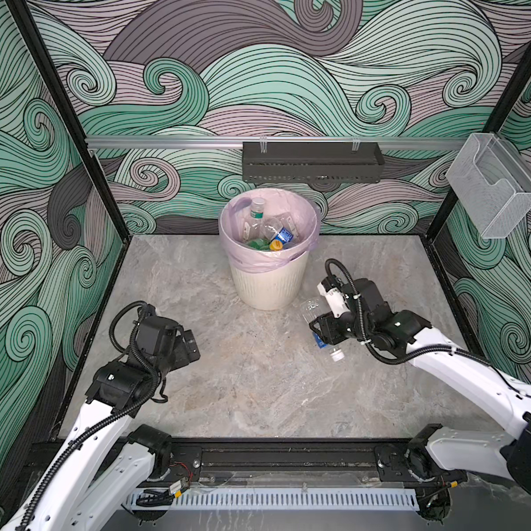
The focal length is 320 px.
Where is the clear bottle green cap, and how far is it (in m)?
(255, 230), 0.971 m
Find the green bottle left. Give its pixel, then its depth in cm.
(260, 244), 92.1 cm
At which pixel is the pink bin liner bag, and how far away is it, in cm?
(236, 209), 94.1 cm
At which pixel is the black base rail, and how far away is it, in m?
(193, 463), 0.743 m
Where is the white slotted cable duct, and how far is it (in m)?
(388, 499), 0.710 m
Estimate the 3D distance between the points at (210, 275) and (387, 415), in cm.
67.9
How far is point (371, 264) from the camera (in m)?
1.146
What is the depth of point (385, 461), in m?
0.745
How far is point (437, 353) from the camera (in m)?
0.512
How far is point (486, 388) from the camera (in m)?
0.452
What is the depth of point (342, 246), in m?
1.204
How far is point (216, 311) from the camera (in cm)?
102.4
